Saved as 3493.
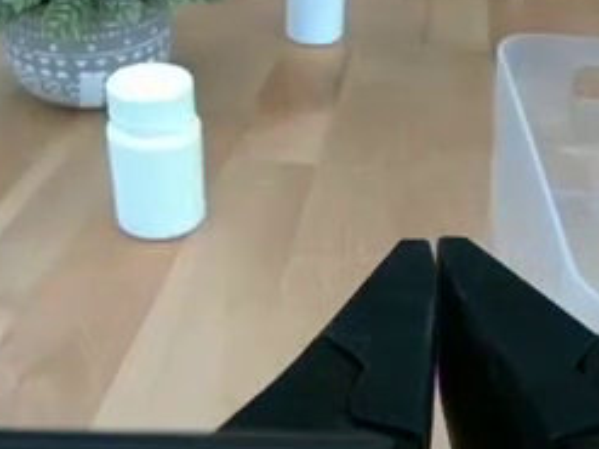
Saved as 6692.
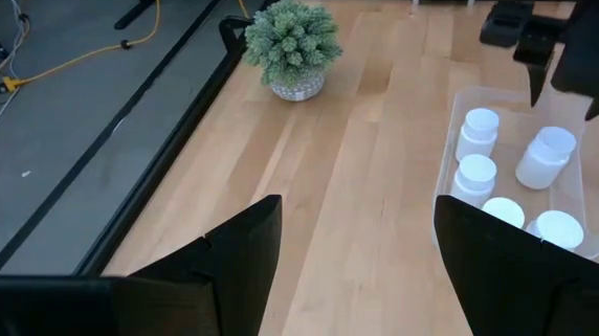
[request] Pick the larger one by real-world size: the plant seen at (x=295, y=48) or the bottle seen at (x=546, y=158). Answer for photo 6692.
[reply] plant
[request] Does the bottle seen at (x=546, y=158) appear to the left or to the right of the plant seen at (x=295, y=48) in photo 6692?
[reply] right
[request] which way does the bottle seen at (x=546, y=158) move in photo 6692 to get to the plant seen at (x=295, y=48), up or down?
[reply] up
